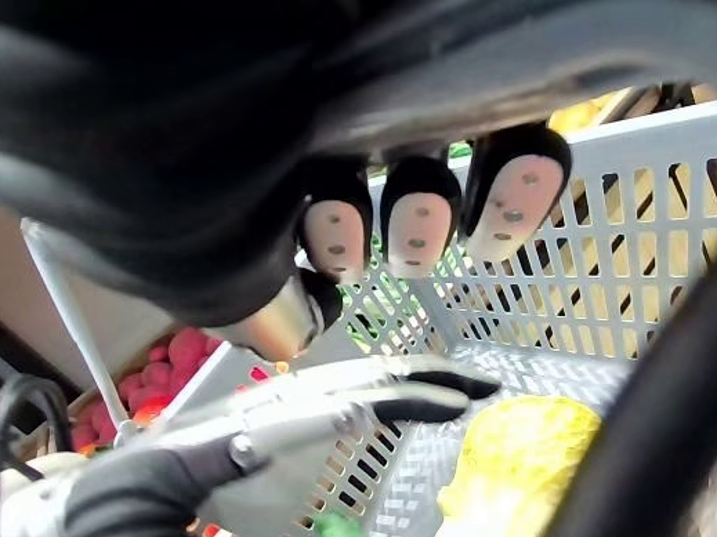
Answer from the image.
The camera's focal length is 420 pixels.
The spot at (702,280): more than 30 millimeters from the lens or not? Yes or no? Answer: yes
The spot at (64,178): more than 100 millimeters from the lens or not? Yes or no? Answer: no
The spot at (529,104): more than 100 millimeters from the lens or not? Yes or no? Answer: no
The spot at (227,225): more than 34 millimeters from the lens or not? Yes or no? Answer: yes
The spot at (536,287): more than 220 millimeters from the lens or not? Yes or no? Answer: yes
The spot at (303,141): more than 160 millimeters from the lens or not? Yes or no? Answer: no
